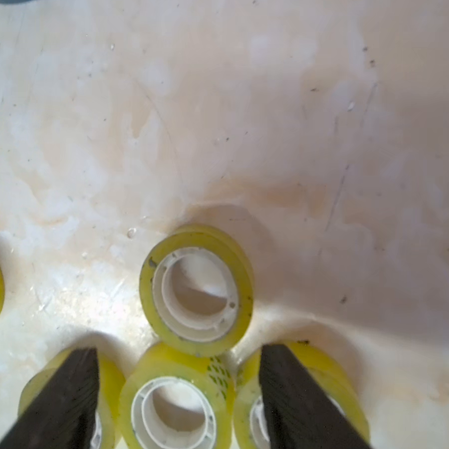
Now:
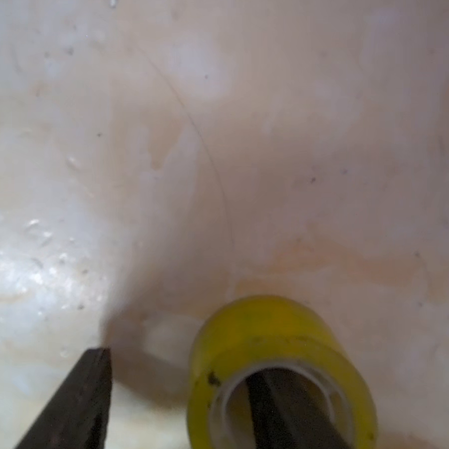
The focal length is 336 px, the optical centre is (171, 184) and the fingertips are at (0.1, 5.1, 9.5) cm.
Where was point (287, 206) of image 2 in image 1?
[213, 156]
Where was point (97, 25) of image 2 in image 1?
[104, 60]
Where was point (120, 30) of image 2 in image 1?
[116, 61]
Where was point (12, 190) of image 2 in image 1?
[57, 155]
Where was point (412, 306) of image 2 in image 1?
[300, 220]
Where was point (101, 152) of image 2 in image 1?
[105, 129]
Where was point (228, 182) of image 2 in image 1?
[177, 143]
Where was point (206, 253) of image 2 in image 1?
[166, 189]
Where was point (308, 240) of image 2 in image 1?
[227, 177]
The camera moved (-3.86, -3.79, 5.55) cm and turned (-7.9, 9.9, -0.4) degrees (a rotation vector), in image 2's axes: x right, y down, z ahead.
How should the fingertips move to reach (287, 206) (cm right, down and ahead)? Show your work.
In image 1: (213, 156)
Lens distortion: small
Corrected for the turn = (213, 156) rotated by (7.9, -9.9, 0.4) degrees = (155, 109)
Shift in x = 155 − 287 = -132 px
Pixels from centre = 155 − 171 = -16 px
Depth = (focal length × move right − pixels from centre × move ahead) ÷ shift = (336 × (-3.86) − (-16) × 5.55) ÷ (-132) = (-1296.96 − (-88.8)) ÷ (-132) = -1208.16 ÷ (-132) = 9.2 cm
Right of the camera = (x − centre x) × depth ÷ focal length = (287 − 171) × 9.2 ÷ 336 = 3.2 cm
Down from the camera = (y − centre y) × depth ÷ focal length = (206 − 184) × 9.2 ÷ 336 = 0.6 cm
Offset = (right, down, depth) − fingertips = (3.2, 0.6, 9.2) − (0.1, 5.1, 9.5) = (3.1, -4.5, -0.3) cm
Between the fingers? no
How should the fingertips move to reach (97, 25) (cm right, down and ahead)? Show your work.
In image 1: (104, 60)
Lens distortion: small
Corrected for the turn = (104, 60) rotated by (7.9, -9.9, 0.4) degrees = (35, -5)
Shift in x = 35 − 97 = -62 px
Pixels from centre = 35 − 171 = -136 px
Depth = (focal length × move right − pixels from centre × move ahead) ÷ shift = (336 × (-3.86) − (-136) × 5.55) ÷ (-62) = (-1296.96 − (-754.8)) ÷ (-62) = -542.16 ÷ (-62) = 8.7 cm
Right of the camera ≈ -1.9 cm
Down from the camera ≈ -3.9 cm
Offset = (right, down, depth) − fingertips = (-1.9, -3.9, 8.7) − (0.1, 5.1, 9.5) = (-2.0, -9.0, -0.8) cm
Between the fingers? no
